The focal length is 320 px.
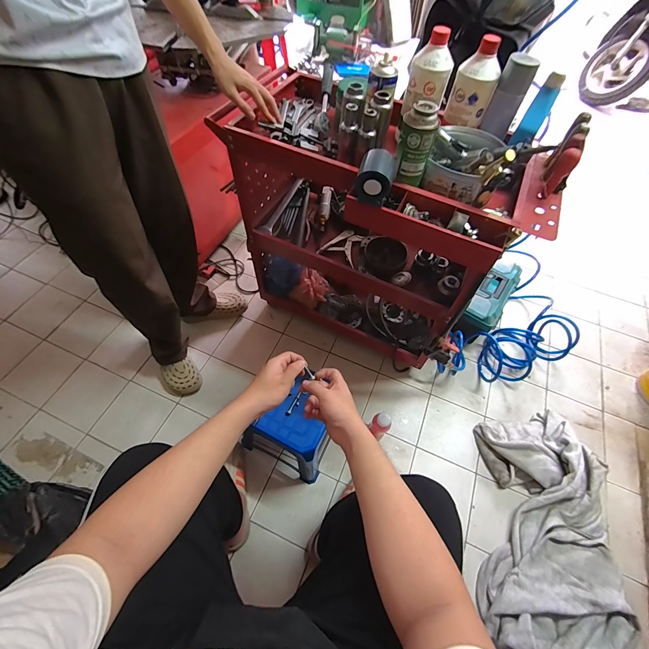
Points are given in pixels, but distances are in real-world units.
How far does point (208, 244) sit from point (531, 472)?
153.8cm

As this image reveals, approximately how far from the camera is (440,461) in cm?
105.4

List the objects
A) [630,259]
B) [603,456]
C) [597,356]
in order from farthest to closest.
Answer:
[630,259] → [597,356] → [603,456]

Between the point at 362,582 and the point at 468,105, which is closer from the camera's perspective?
the point at 362,582

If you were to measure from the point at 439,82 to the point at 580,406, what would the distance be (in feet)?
3.967

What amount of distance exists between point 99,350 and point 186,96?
104.1cm

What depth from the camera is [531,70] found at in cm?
65.0

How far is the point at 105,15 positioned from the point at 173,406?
100.6 centimetres

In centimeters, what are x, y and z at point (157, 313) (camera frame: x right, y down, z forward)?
(-48.0, -3.2, 91.3)

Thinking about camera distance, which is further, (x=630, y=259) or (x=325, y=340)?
(x=630, y=259)

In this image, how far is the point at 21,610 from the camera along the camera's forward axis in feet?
0.819

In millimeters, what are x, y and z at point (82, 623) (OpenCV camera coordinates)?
(-215, 266, 282)

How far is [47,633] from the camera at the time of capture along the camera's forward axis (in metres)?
0.250

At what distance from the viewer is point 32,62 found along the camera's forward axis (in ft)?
1.570

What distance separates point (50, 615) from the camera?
26.1 cm

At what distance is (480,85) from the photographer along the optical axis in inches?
26.74

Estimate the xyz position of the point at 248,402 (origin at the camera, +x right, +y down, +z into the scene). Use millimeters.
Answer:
(-127, 129, 525)

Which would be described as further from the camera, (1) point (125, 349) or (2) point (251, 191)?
(1) point (125, 349)

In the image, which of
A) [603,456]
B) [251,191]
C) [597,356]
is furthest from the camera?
[597,356]

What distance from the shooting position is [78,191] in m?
0.618

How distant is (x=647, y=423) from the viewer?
1.197 m

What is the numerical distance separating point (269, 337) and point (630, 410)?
142.6cm

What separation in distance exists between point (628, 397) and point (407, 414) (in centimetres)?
89.5
